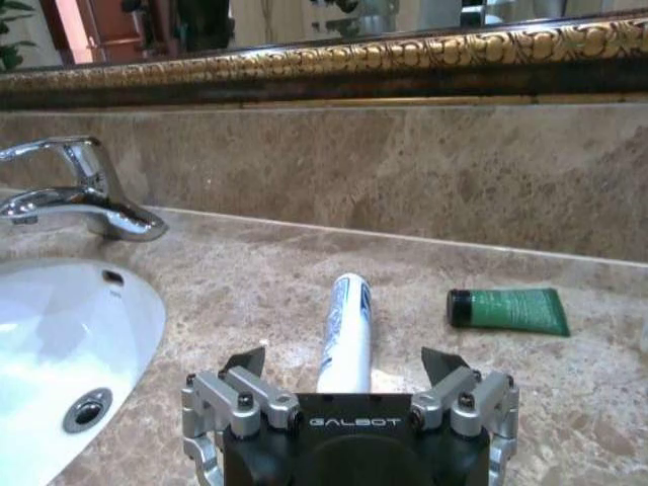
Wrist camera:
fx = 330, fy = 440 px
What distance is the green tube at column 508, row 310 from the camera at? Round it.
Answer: 29 cm.
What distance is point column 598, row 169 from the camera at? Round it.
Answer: 33 cm.
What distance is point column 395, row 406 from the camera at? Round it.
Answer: 13 cm.
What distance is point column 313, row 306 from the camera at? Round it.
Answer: 35 cm.
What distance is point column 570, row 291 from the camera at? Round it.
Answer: 32 cm.
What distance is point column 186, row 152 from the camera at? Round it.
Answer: 51 cm.
